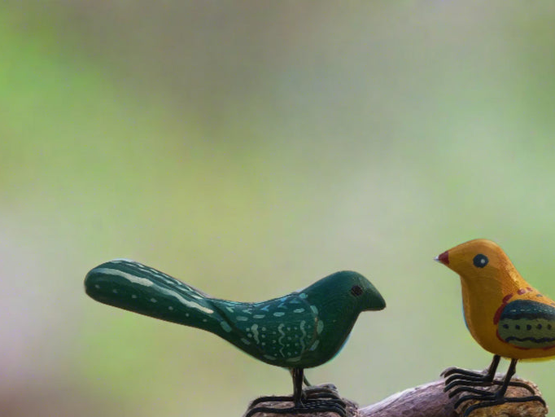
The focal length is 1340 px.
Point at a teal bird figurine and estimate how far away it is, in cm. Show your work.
Position in the image: (253, 324)
Opposite edges: (84, 280), (344, 342)
Apparent span = sqrt((344 - 84)^2 + (342 - 280)^2) = 267 px
Real span ≈ 8.7 cm
Depth = focal length * real span / apparent span = 1340 * 8.7 / 267 = 43.7 cm
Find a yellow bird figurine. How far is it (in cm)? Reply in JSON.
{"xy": [549, 326], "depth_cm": 44.1}
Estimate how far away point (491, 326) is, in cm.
44.5
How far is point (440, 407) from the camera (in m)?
0.461
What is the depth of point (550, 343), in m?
0.443
